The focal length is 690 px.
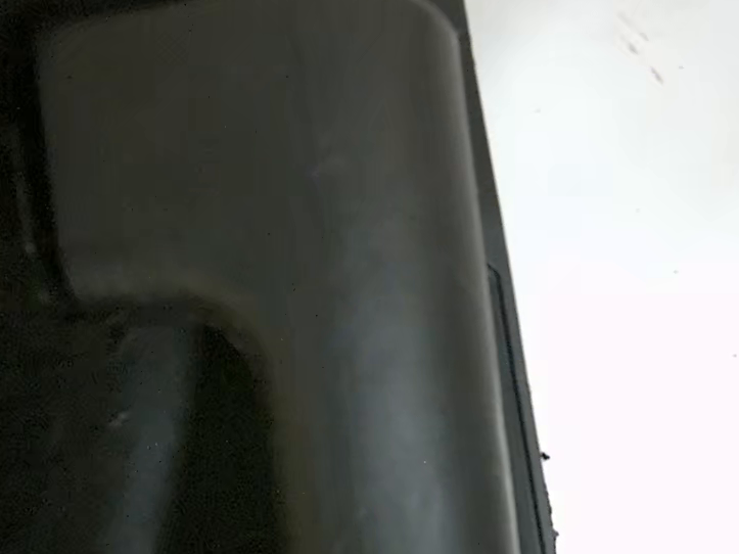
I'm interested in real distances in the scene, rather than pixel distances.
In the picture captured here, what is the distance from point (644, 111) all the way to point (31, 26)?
0.744 feet

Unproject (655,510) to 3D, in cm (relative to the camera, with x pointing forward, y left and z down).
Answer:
(24.4, -11.0, 8.3)

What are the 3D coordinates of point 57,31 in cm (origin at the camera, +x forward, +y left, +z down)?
(7.0, 2.8, -2.1)

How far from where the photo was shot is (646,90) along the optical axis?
9.84 inches

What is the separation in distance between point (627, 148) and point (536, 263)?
0.170 feet

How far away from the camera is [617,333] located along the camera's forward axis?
0.812ft

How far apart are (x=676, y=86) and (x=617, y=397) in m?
0.110

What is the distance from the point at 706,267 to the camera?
245 millimetres

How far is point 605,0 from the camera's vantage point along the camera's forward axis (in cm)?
25.3

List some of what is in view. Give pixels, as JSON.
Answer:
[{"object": "moulded black handle", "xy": [370, 374]}]

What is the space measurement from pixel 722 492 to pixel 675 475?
19 millimetres

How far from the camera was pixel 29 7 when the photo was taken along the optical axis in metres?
0.069

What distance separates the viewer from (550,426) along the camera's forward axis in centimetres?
24.8

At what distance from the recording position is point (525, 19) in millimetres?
255

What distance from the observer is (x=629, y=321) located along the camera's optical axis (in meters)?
0.247
